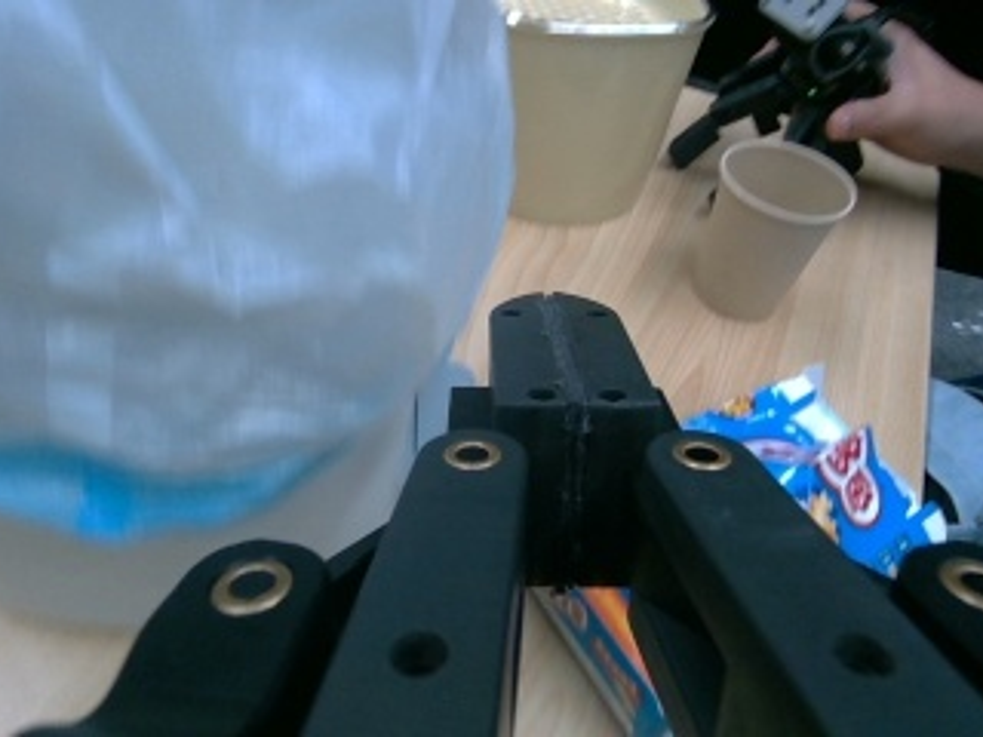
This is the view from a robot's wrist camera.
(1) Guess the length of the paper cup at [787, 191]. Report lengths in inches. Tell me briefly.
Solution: Somewhere around 4.0in.
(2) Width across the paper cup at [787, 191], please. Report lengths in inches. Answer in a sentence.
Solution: My estimate is 2.3in.
